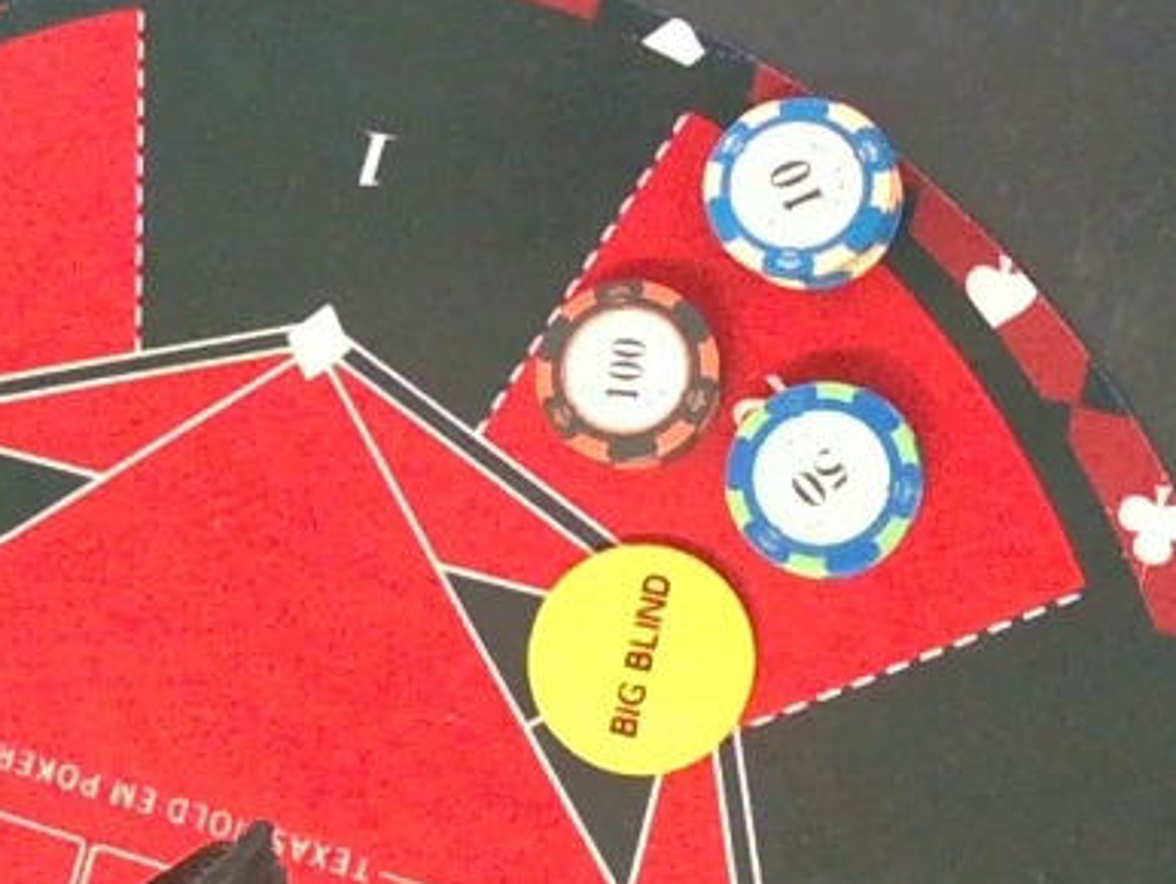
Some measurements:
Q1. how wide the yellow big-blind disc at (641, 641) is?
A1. The true width of the yellow big-blind disc at (641, 641) is 48 millimeters.

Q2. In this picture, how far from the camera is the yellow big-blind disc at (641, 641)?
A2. Relative to the camera, the yellow big-blind disc at (641, 641) sits at a depth of 254 millimeters.

